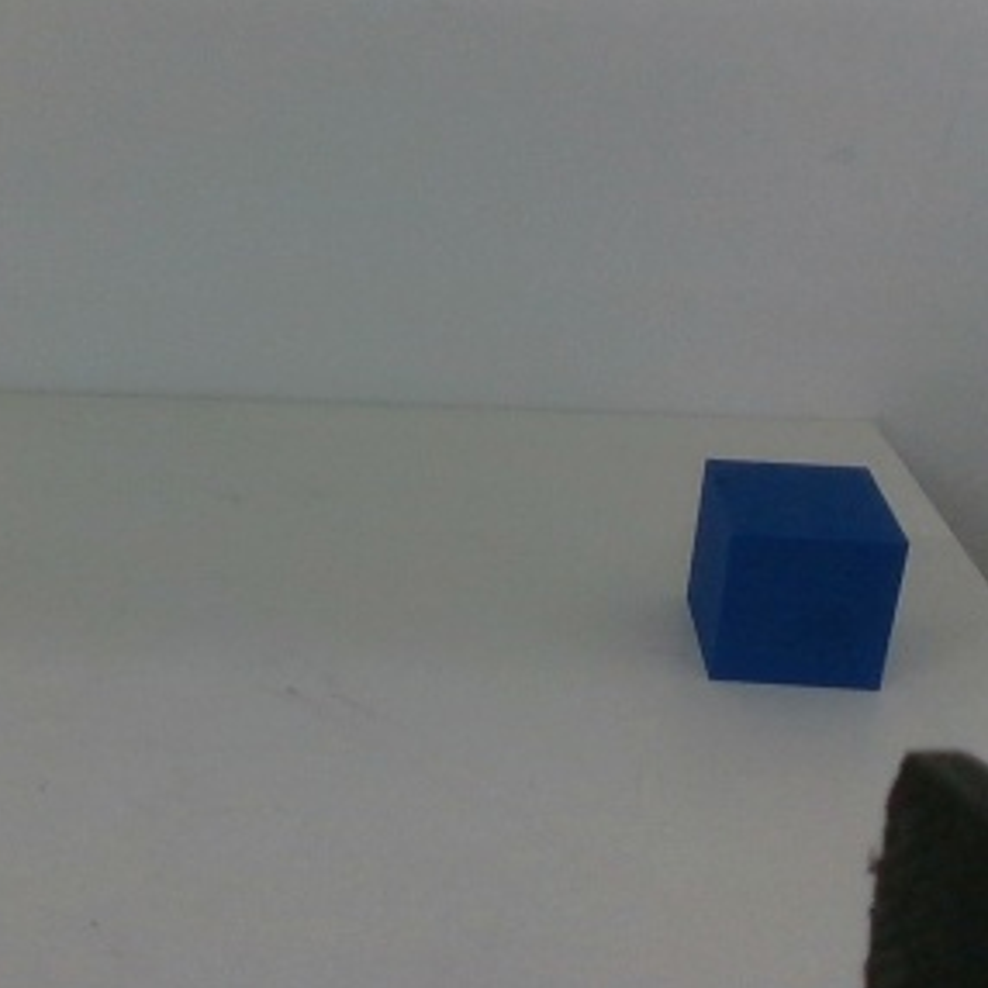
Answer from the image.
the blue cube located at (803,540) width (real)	6.2 cm
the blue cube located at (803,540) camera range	46.2 cm
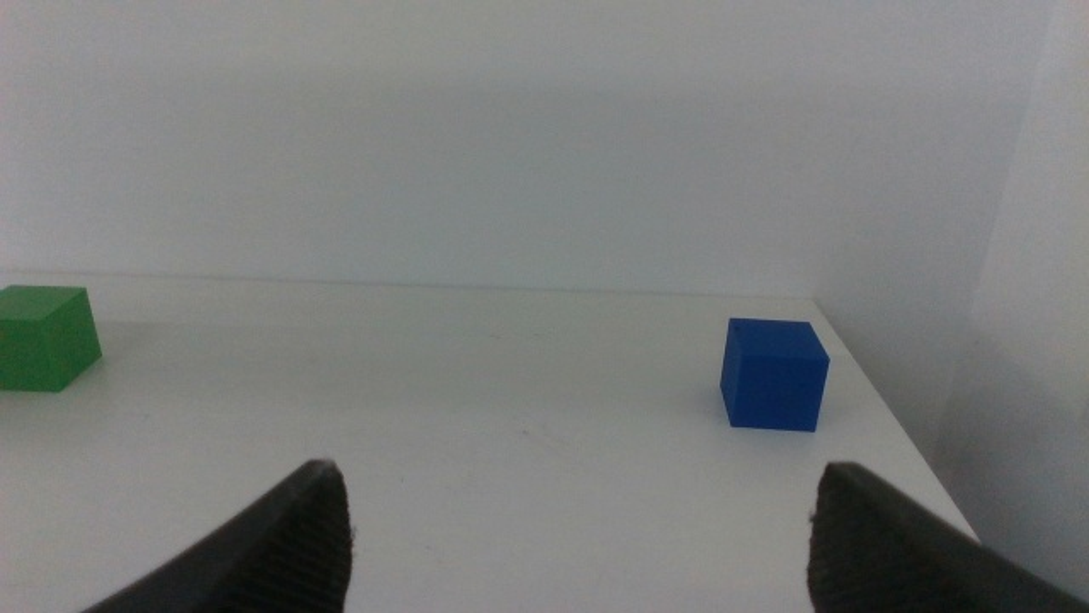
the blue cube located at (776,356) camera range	46.2 cm
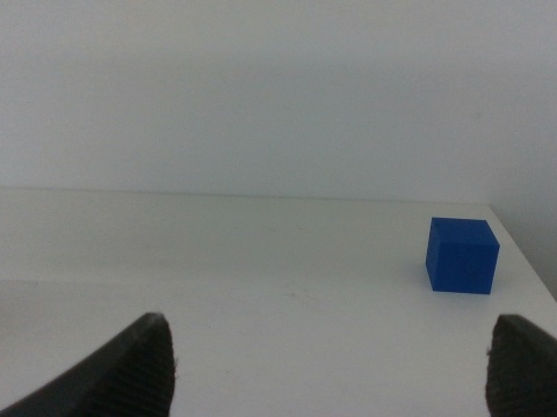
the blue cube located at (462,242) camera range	46.3 cm
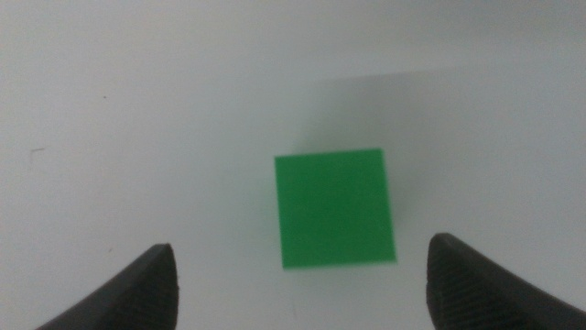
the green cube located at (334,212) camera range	18.3 cm
